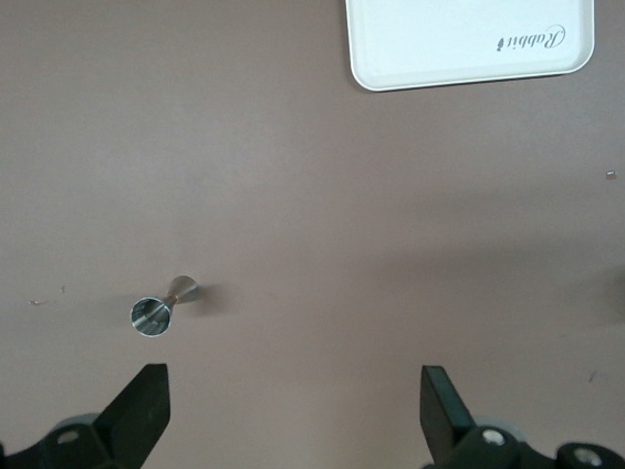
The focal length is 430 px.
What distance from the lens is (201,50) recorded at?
56.5 centimetres

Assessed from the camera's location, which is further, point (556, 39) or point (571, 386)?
point (571, 386)

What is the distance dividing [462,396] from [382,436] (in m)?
0.132

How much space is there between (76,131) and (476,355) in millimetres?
639

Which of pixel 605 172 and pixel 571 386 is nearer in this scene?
pixel 605 172

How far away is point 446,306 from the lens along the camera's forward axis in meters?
0.598

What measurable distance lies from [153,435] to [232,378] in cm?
51.7

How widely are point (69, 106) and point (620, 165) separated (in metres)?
0.747

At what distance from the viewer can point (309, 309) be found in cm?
60.9

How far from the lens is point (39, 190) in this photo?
0.604m

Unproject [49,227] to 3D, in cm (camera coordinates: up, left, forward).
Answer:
(1.0, 37.3, 61.2)

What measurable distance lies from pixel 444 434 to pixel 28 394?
2.387ft

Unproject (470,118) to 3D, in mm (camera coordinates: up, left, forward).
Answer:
(153, -209, 559)

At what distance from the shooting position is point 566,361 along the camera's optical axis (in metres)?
0.600

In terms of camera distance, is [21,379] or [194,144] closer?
[194,144]

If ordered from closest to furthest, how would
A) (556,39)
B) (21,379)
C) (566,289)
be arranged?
(556,39)
(566,289)
(21,379)

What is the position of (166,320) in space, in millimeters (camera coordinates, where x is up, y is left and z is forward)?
(-101, 172, 509)

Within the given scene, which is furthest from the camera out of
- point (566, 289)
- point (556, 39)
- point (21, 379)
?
point (21, 379)

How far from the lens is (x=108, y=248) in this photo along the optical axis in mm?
611

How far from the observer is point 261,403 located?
63.3cm

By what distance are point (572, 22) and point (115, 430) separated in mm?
653

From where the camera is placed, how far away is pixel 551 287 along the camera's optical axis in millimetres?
586

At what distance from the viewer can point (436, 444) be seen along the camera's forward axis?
0.129 metres
